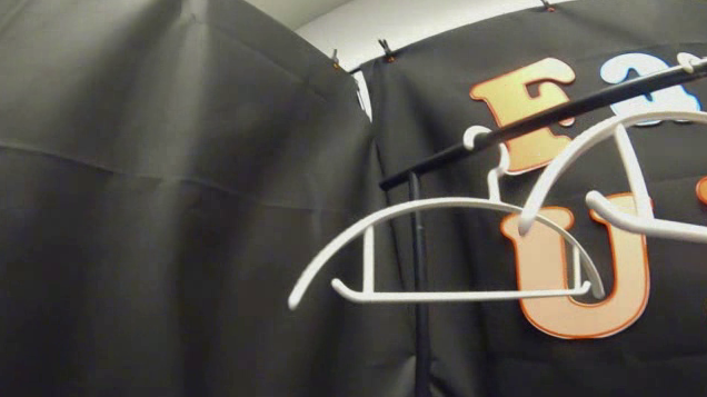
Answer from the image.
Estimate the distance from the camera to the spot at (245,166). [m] 0.582
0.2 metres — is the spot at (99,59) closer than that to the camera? no
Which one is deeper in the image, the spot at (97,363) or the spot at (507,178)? spot at (507,178)
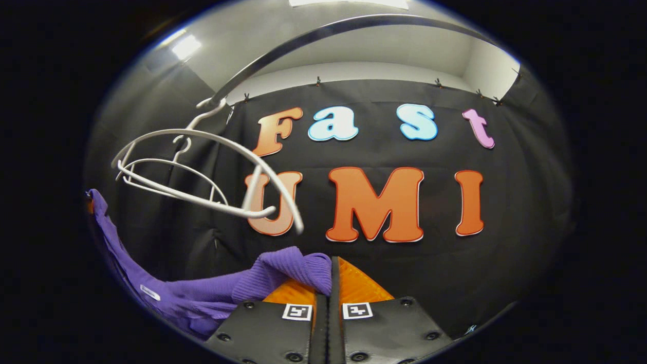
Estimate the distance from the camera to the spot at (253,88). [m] 1.445
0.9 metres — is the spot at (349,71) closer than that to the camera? no
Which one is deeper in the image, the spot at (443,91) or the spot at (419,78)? spot at (419,78)
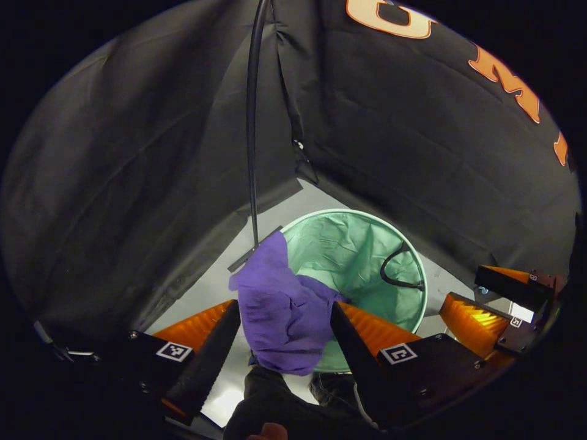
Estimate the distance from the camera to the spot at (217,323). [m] 0.101
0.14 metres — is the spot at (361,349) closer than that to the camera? yes
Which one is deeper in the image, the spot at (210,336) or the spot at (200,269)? spot at (200,269)
